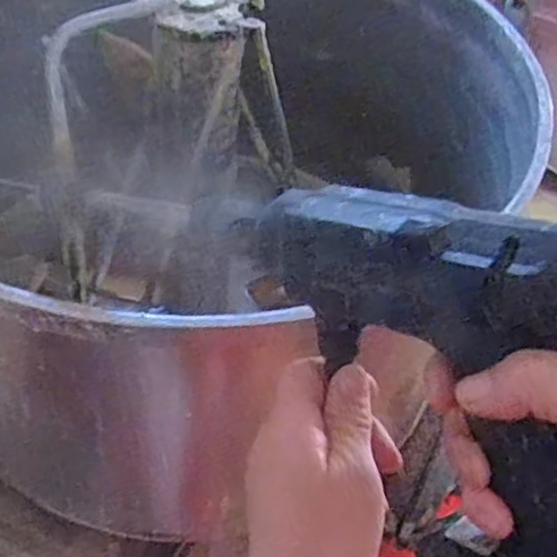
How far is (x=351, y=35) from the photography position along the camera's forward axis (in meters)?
0.99

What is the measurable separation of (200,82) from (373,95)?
0.41m

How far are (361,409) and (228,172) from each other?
483 mm

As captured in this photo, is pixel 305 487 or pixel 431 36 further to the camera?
pixel 431 36

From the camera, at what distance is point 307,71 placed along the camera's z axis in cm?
106.1

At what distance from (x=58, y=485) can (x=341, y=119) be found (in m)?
0.65

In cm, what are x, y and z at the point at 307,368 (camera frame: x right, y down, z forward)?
(1.3, 4.2, 33.2)

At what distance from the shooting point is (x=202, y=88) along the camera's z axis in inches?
26.06

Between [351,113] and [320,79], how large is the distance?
69 mm

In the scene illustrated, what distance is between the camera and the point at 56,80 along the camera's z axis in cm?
59.2

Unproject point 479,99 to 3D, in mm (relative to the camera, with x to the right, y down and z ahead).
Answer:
(233, -208, 828)

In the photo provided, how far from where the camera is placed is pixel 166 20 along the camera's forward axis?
61.6 cm

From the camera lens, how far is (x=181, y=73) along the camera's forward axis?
669 mm

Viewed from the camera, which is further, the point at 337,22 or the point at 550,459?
the point at 337,22

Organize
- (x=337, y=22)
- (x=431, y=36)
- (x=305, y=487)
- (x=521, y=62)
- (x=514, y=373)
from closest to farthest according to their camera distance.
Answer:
(x=514, y=373) → (x=305, y=487) → (x=521, y=62) → (x=431, y=36) → (x=337, y=22)

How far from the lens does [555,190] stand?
1.94 meters

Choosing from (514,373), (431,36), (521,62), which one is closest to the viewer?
(514,373)

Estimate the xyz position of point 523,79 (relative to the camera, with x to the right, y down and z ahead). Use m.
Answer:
(0.248, -0.201, 0.724)

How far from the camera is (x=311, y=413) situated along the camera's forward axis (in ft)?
1.03

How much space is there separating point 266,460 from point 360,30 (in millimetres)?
803

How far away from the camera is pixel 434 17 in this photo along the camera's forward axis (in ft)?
2.89

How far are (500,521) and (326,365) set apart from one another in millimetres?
104
